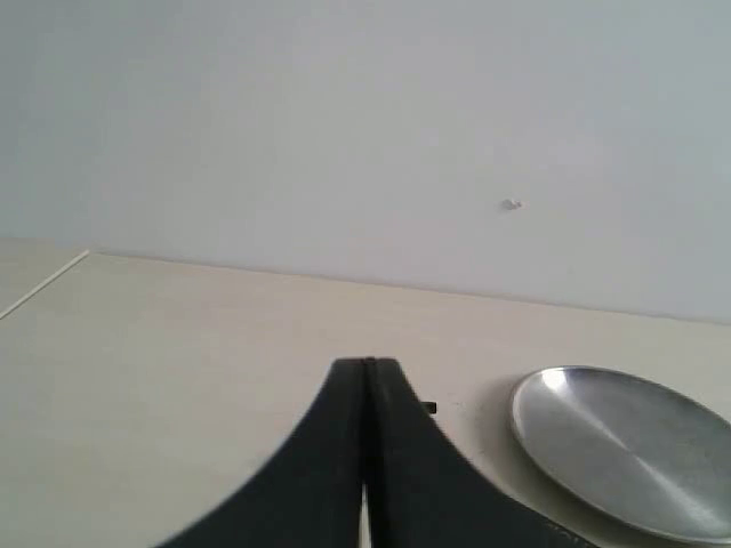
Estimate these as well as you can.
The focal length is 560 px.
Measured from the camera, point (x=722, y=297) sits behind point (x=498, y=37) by 0.108 metres.
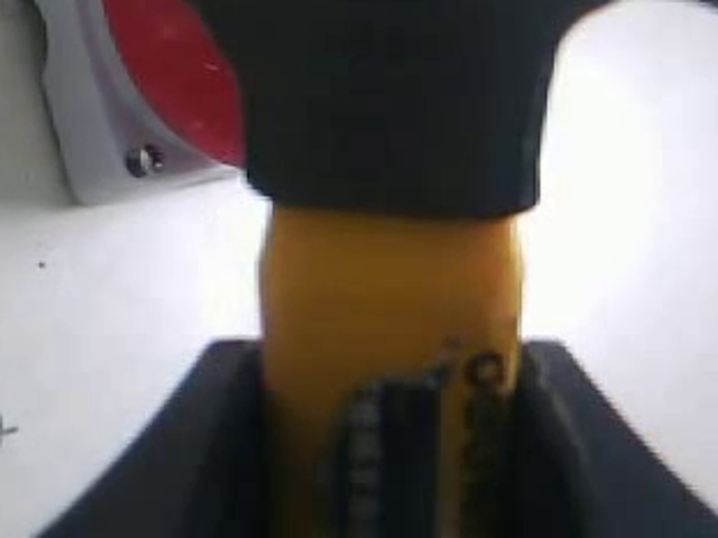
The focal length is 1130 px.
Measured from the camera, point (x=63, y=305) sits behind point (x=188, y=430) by 0.210 metres.
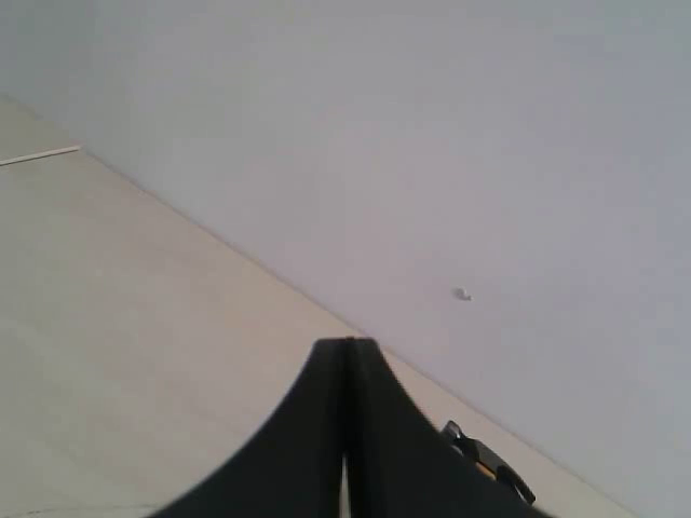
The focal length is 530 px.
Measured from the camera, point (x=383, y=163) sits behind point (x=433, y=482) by 0.562 metres.
